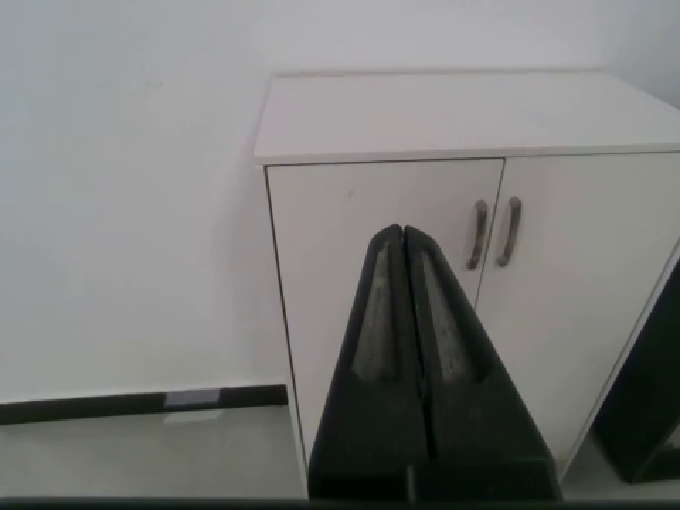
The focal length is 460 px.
Input: Tell me the distance from the viewpoint to the handles seen at (512, 235).
a. 0.367 m
b. 0.247 m
c. 0.544 m
Output: c
Input: Distance from camera to the point at (16, 432) minus distance to the point at (217, 92): what is it?
a. 1.031 m
b. 0.524 m
c. 0.374 m
d. 0.735 m
Output: c
Input: The point at (97, 441) is how far from the camera?
a. 1.050 m
b. 0.482 m
Output: a
Input: please estimate depth for the point at (312, 63)
a. 1.632 m
b. 0.681 m
c. 1.054 m
d. 2.527 m
Output: b
Input: What's the length of the vector from the point at (587, 316) to the handles seen at (512, 235)?
a. 1.189 m
b. 0.679 m
c. 0.221 m
d. 0.388 m
Output: c
Input: Depth estimate for the point at (9, 421), please.
a. 1.682 m
b. 1.082 m
Output: b
